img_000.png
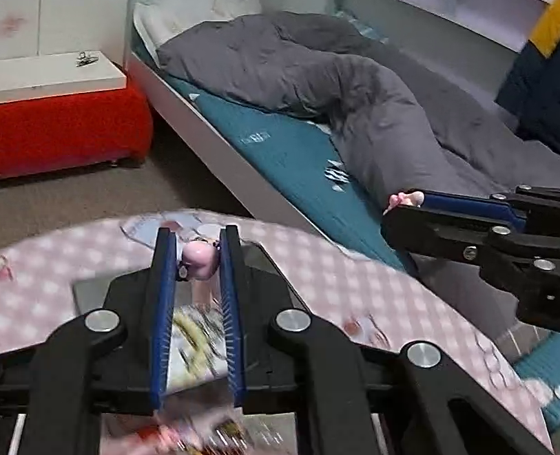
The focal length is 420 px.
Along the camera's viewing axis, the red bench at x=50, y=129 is 1.2 m out.
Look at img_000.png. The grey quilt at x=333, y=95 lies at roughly 1.2 m from the camera.
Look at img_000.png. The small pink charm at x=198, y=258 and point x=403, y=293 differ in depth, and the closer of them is the small pink charm at x=198, y=258.
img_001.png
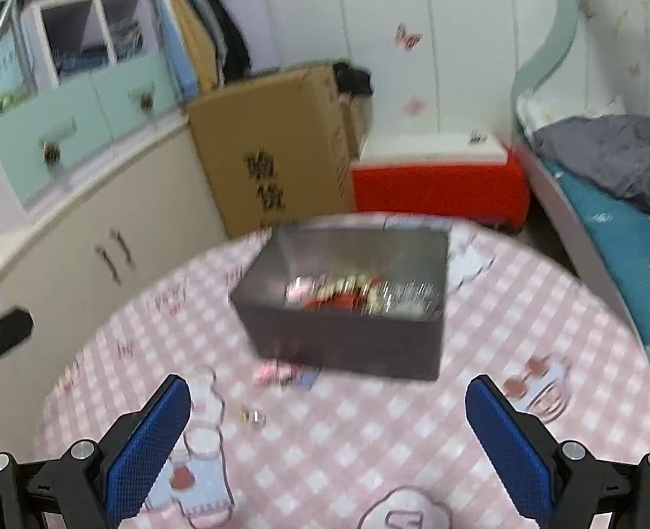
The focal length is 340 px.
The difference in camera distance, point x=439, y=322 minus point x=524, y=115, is -1.1 m.
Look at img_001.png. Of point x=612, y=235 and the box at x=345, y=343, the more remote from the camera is point x=612, y=235.
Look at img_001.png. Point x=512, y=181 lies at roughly 1.2 m from the camera.
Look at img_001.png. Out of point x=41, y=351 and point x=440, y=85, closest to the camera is point x=41, y=351.
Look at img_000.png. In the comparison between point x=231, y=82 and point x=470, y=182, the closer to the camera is point x=470, y=182.
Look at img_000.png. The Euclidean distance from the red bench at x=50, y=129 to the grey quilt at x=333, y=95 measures 0.9 m.
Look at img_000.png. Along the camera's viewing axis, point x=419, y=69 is 1.4 m out.
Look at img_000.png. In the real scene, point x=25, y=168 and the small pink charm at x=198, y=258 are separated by 1.4 m, point to point.
